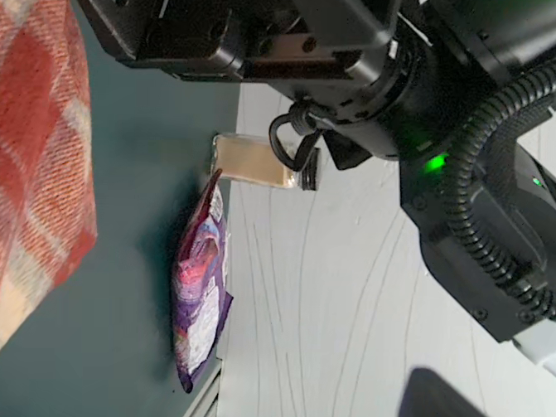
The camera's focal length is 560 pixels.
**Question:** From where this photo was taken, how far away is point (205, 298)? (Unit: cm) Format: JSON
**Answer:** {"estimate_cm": 53.3}

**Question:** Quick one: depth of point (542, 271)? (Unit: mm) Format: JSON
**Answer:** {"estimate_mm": 272}

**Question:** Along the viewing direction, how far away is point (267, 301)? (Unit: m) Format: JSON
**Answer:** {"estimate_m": 0.765}

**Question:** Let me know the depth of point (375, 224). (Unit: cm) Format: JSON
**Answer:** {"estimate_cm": 73.7}

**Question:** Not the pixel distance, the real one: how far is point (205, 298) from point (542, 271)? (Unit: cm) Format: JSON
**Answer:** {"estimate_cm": 31.7}

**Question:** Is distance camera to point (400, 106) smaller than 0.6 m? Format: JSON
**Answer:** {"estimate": true}

